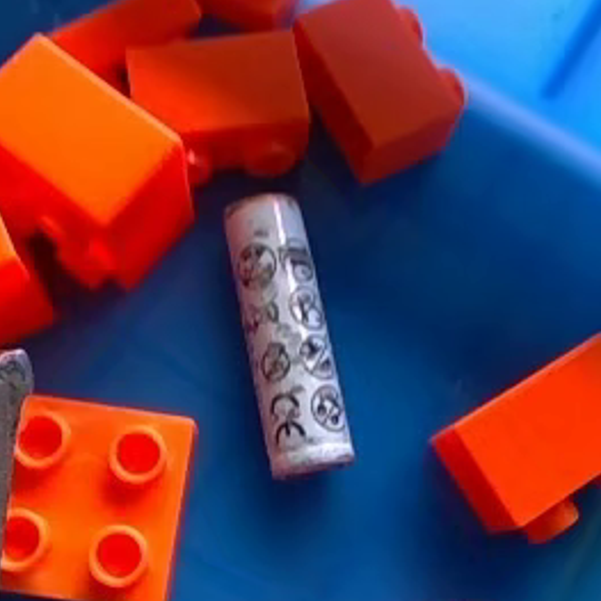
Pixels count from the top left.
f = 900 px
Q: The small orange brick seen at 547,437 stays put; if you carried the square orange brick seen at 81,170 there, would you move it right or left across the image?
A: right
Q: In the camera view, which way is the battery from the small orange brick seen at 547,437: left or right?
A: left
Q: On the screen, to get to the battery, which vertical direction does the square orange brick seen at 81,170 need to take?
A: down
Q: Is the width of the battery smaller than 30 millimetres? True or false?
A: True.
Q: Down or up: in the picture, where is the square orange brick seen at 81,170 compared with the small orange brick seen at 547,437?
A: up
